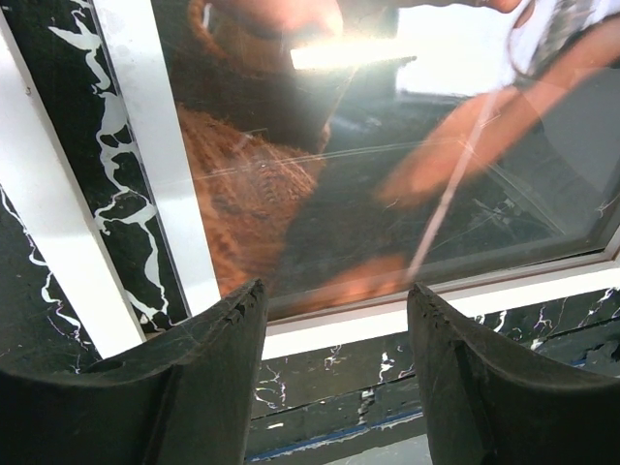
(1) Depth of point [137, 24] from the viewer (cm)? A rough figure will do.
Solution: Approximately 14 centimeters.
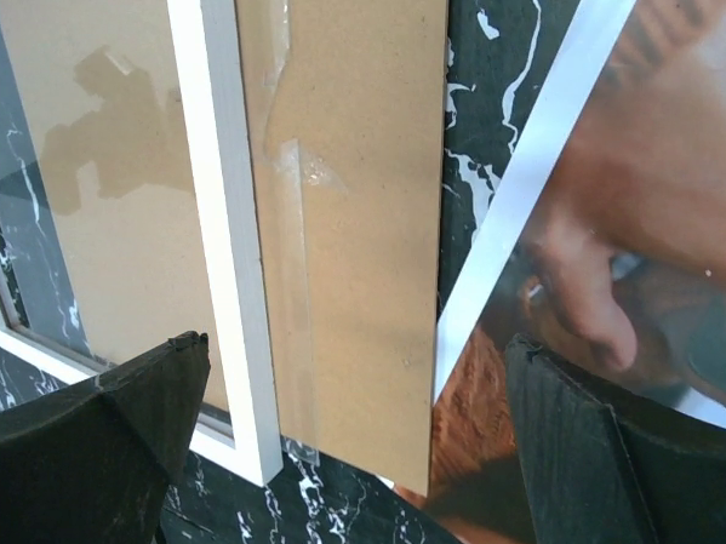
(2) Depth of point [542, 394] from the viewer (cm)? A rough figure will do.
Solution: Approximately 11 centimeters.
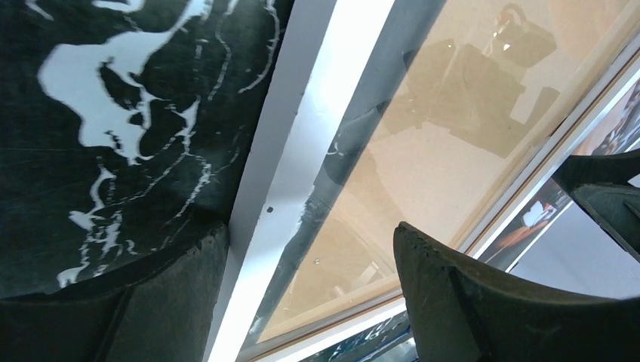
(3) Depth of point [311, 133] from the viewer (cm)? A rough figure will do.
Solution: Approximately 12 centimeters.
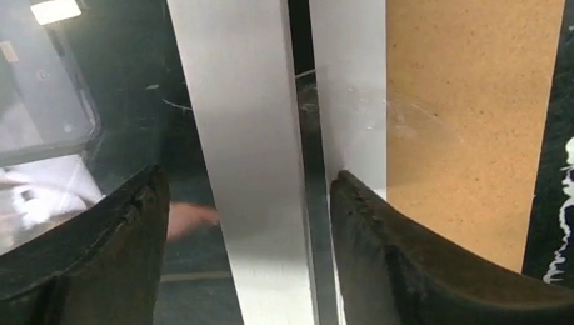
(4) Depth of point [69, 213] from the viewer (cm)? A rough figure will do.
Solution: Approximately 17 centimeters.
